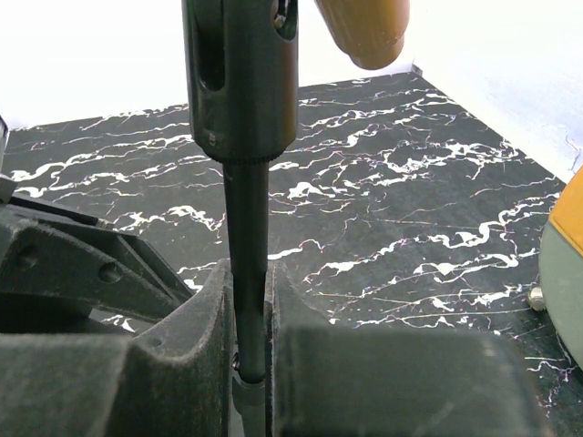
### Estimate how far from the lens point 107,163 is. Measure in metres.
0.510 metres

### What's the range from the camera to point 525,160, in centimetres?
57.8 centimetres

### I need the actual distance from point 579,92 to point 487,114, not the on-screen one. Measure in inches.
5.3 inches

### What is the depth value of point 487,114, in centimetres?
65.3 centimetres

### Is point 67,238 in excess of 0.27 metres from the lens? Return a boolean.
False

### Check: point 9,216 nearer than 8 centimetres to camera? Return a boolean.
False

